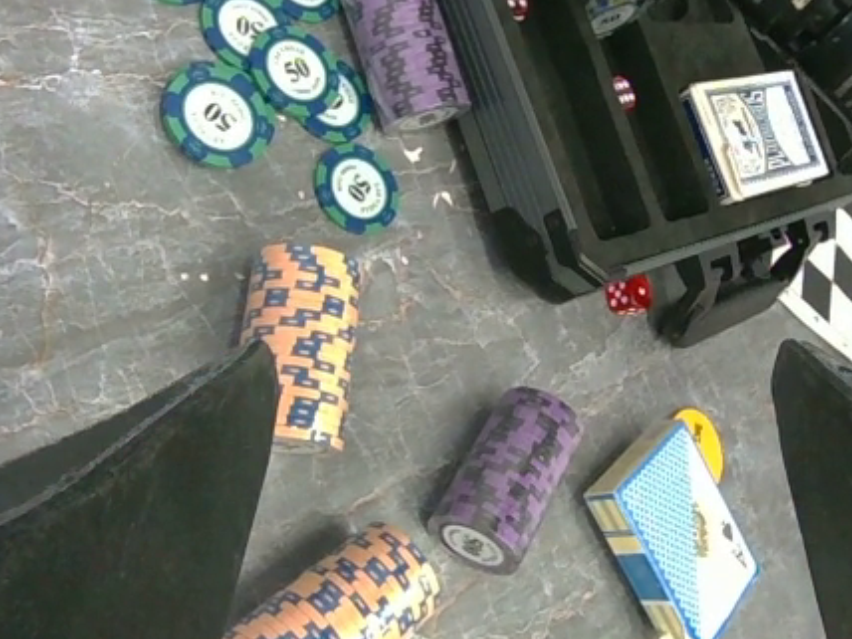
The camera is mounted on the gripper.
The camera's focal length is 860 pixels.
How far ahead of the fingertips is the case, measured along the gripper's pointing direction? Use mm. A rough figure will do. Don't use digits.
one hundred ninety-four millimetres
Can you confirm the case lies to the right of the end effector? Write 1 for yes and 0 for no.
1
